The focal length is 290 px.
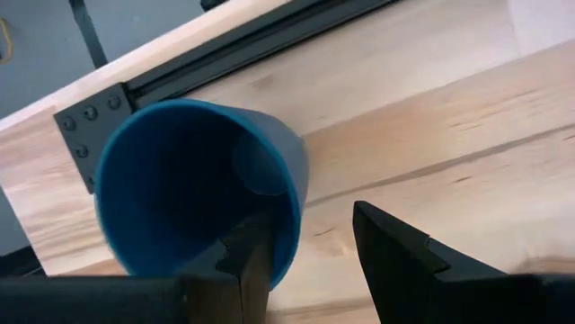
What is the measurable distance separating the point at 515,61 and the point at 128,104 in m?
0.231

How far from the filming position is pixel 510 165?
0.559 feet

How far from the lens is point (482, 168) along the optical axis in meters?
0.174

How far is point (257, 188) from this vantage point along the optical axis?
203 mm

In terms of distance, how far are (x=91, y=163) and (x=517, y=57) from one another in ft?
0.900

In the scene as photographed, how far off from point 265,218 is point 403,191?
0.127 metres

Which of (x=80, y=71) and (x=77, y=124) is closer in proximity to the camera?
(x=77, y=124)

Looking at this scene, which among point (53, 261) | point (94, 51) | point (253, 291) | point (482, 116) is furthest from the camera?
point (94, 51)

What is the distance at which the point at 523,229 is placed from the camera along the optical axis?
6.93 inches

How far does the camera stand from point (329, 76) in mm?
181

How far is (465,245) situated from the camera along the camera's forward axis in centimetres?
18.5

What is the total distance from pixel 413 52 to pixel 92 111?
0.206 m

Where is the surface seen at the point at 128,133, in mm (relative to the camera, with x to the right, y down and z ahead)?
(-58, -11, 103)

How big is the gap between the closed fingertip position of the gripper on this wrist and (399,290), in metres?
0.044

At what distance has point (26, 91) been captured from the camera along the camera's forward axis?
140.7 cm

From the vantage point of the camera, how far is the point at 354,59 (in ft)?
0.577

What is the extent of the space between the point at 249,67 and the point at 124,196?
114 mm

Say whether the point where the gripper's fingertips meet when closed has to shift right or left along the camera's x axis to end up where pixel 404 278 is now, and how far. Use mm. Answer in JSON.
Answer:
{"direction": "right", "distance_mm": 17}

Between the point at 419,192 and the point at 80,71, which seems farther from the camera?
the point at 80,71

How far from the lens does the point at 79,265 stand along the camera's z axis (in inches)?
9.61

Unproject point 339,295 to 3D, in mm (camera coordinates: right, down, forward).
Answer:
(36, 95, 210)

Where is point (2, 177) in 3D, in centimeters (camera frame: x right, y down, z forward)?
(-24.5, 1.1, 24.5)

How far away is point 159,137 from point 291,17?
3.94 inches

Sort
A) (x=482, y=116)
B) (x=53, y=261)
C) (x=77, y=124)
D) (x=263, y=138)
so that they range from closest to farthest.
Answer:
(x=263, y=138) → (x=482, y=116) → (x=77, y=124) → (x=53, y=261)

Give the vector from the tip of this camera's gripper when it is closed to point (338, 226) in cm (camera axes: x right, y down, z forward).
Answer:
(2.3, 2.3, 9.0)

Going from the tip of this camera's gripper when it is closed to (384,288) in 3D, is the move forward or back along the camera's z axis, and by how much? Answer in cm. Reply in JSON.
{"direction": "back", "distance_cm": 3.1}

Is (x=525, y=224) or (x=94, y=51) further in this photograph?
(x=94, y=51)
